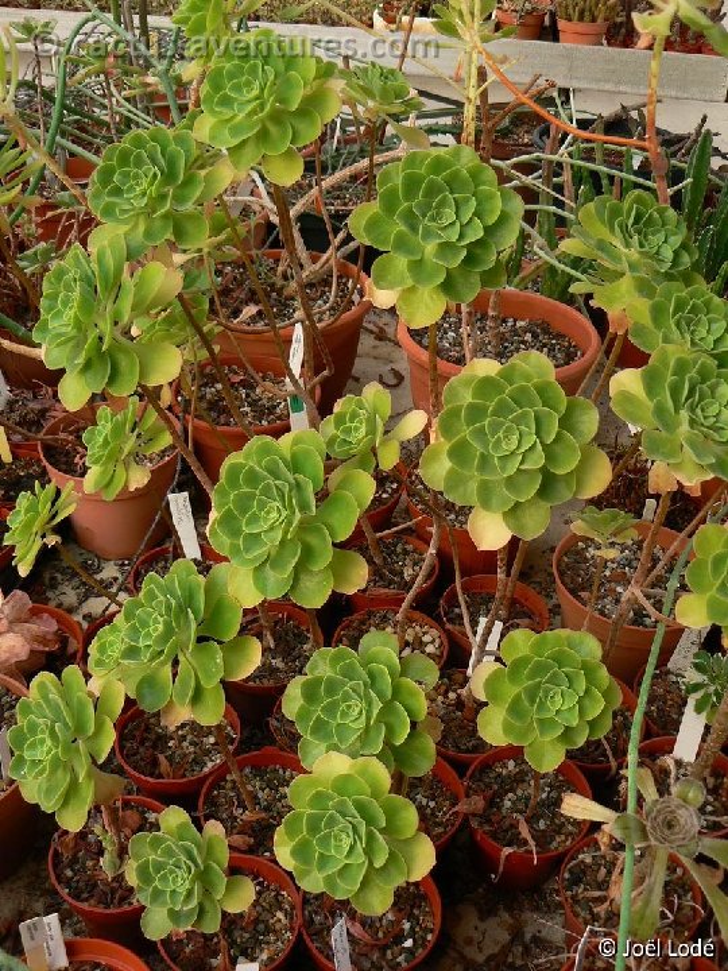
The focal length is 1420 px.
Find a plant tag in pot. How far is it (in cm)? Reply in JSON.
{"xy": [185, 523], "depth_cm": 139.8}
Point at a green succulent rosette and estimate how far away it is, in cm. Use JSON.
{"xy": [512, 448], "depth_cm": 101.7}
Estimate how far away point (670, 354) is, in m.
1.019
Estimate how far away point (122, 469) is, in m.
1.223
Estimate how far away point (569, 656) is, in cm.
110.7
